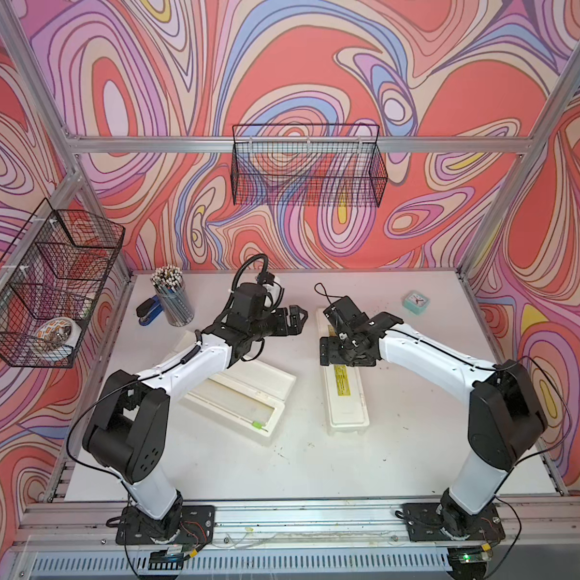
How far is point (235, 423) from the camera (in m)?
0.818
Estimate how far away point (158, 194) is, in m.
1.041
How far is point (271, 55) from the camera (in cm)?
78.7
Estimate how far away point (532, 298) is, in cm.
92.6
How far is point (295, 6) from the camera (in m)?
0.727
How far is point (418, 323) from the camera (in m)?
1.092
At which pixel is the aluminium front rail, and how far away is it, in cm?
(313, 542), 73.6 cm
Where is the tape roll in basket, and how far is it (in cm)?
(58, 330), 74.3 cm
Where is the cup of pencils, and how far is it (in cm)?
(168, 281), 95.3 cm
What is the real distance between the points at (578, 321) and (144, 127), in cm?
112.1
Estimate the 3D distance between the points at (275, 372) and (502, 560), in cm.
59.1
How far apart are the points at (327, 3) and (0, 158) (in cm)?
73.6
